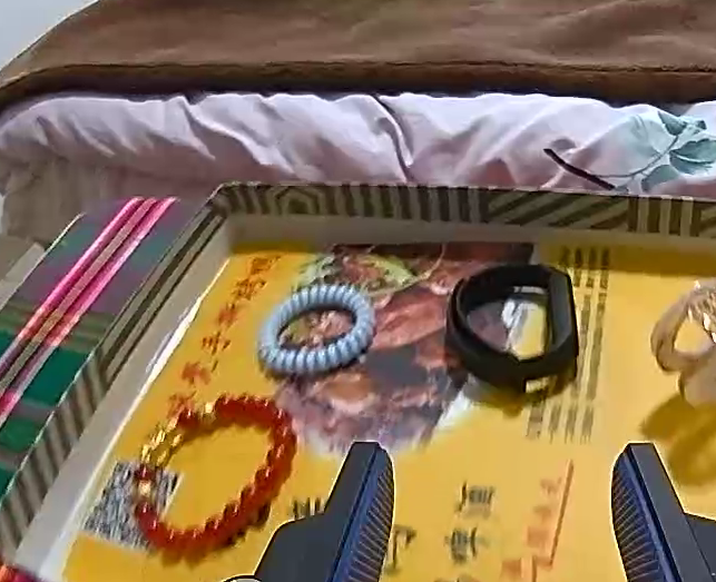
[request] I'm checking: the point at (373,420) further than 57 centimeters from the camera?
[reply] nope
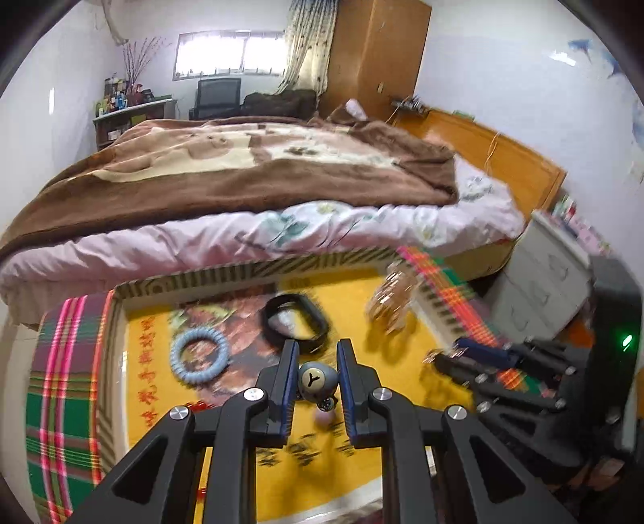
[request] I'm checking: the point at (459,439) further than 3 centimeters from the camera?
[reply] yep
